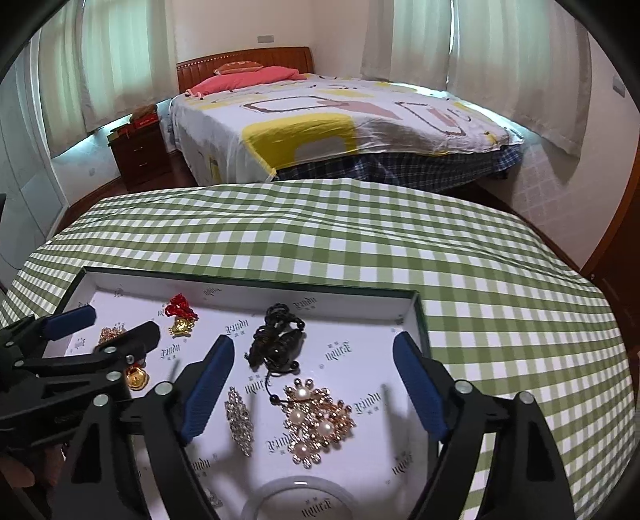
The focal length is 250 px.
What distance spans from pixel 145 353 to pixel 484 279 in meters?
0.281

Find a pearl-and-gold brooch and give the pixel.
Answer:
(316, 422)

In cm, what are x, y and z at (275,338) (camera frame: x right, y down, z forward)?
(-2.4, 4.2, 15.7)

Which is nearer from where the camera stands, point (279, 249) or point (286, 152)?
point (279, 249)

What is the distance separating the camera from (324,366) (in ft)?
0.509

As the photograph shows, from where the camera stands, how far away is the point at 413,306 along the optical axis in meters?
0.154

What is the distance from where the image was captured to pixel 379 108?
0.526 meters

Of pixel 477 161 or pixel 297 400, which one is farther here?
pixel 477 161

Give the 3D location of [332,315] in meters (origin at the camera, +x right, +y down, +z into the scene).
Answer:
(0.015, 0.029, 0.176)

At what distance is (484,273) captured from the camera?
0.201 m

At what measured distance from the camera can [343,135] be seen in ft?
1.304

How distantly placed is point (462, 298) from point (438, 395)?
0.493ft

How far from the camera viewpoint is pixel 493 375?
14.0cm

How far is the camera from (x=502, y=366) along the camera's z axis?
143 mm

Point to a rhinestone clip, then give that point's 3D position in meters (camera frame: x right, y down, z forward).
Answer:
(240, 419), at (-0.045, 0.091, 0.130)

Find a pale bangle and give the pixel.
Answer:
(304,497)

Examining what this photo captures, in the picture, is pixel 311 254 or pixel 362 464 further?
pixel 311 254

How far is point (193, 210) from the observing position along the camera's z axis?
30.1cm

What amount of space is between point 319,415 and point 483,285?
7.44 inches

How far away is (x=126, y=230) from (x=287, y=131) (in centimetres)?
29.5
